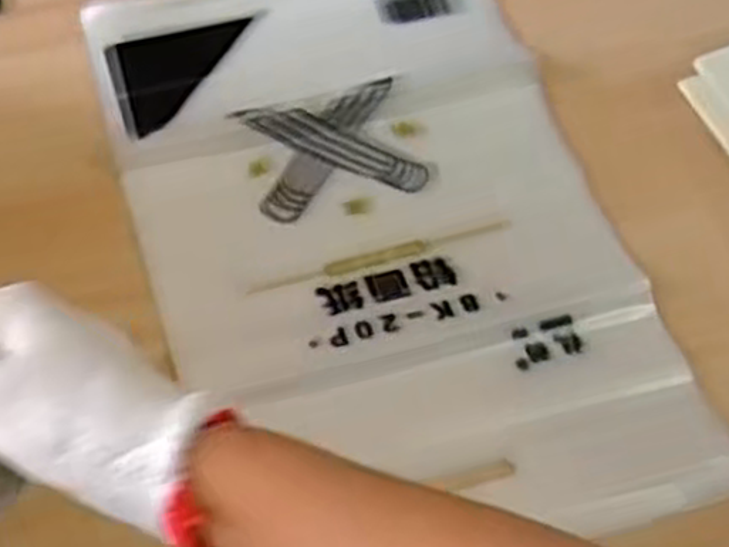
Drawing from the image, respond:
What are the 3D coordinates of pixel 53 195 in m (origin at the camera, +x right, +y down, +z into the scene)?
(-0.203, -0.051, 0.680)

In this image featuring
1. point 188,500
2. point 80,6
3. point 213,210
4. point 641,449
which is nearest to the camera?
point 188,500

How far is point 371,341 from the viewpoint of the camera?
2.102ft

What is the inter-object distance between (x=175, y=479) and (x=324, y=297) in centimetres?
33.8

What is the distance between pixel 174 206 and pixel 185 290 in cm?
6.3

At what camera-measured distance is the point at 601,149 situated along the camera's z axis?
2.503 ft

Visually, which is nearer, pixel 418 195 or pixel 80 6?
pixel 418 195

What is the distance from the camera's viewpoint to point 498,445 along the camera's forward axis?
24.71 inches

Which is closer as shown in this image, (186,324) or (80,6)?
(186,324)

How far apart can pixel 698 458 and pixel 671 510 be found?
0.032m

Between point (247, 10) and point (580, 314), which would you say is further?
point (247, 10)

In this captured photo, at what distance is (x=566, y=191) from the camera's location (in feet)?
2.279

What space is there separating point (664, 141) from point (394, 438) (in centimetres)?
28.9

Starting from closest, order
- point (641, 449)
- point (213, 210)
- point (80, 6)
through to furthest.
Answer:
point (641, 449), point (213, 210), point (80, 6)

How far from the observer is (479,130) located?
72.4cm

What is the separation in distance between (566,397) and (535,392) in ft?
0.057

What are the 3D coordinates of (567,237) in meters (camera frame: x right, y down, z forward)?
(0.123, -0.022, 0.680)

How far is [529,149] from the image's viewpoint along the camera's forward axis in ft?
2.340

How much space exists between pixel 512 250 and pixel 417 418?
0.407 feet

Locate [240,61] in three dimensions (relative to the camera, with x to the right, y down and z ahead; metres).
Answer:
(-0.088, -0.150, 0.752)

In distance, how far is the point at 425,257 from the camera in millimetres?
680

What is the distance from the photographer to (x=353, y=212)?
0.697m

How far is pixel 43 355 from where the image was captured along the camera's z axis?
33.5 cm
